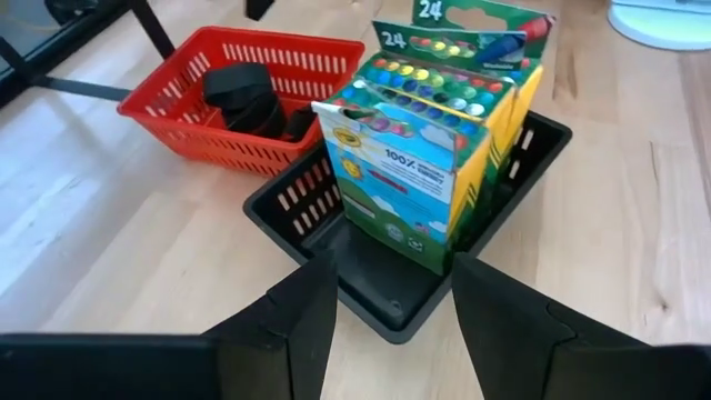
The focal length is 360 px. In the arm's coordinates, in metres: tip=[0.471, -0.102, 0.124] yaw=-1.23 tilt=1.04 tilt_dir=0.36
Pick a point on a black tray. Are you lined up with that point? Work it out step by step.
Black tray: pixel (391, 290)
Spot straight below the gripper: (386, 339)
Error right in the picture ≈ 0.006 m
Error up in the picture ≈ 0.043 m
Picture right, in the arm's axes = (cos(yaw), sin(yaw)) = (cos(-1.23), sin(-1.23)) = (0.334, -0.942)
Picture up, in the arm's axes = (-sin(yaw), cos(yaw)) = (0.942, 0.334)
Move = error right · picture right + error up · picture up = 0.006 · (0.334, -0.942) + 0.043 · (0.942, 0.334) = (0.043, 0.009) m
Target = tip + move = (0.471, -0.102) + (0.043, 0.009) = (0.514, -0.093) m
Distance to move = √(0.043² + 0.009²) = 0.044 m
Lined up (within 0.02 m)? 0.044 ≥ 0.02, so no
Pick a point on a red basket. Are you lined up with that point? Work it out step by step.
Red basket: pixel (312, 62)
Spot straight below the gripper: (386, 339)
Error right in the picture ≈ -0.050 m
Error up in the picture ≈ 0.216 m
Picture right, in the arm's axes = (cos(yaw), sin(yaw)) = (cos(-1.23), sin(-1.23)) = (0.334, -0.942)
Picture up, in the arm's axes = (-sin(yaw), cos(yaw)) = (0.942, 0.334)
Move = error right · picture right + error up · picture up = -0.050 · (0.334, -0.942) + 0.216 · (0.942, 0.334) = (0.187, 0.119) m
Target = tip + move = (0.471, -0.102) + (0.187, 0.119) = (0.658, 0.017) m
Distance to move = √(0.187² + 0.119²) = 0.222 m
Lined up (within 0.02 m)? 0.222 ≥ 0.02, so no
